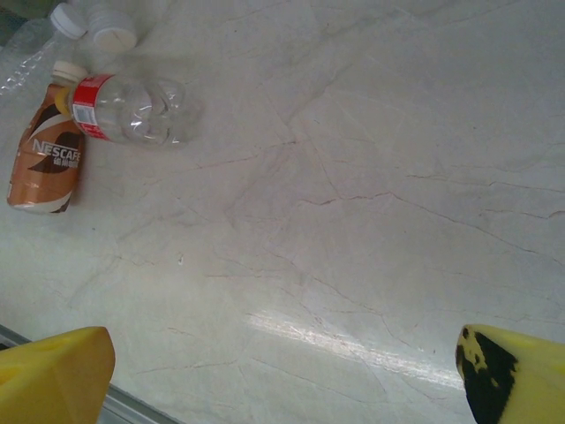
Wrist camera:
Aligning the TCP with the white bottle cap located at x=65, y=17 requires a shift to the left.
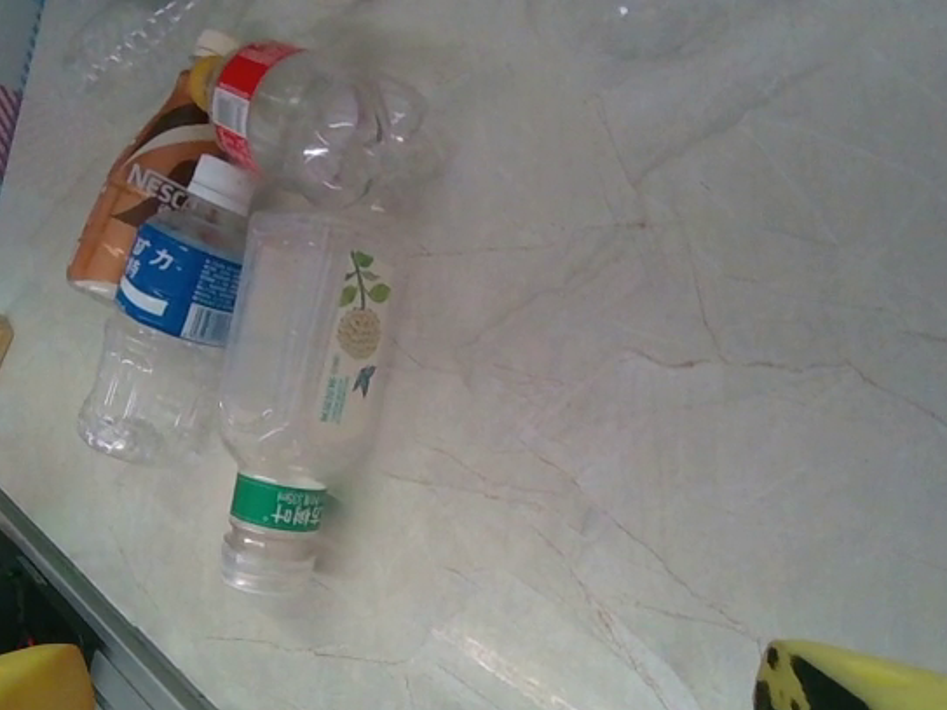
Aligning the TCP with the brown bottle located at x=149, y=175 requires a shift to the left.
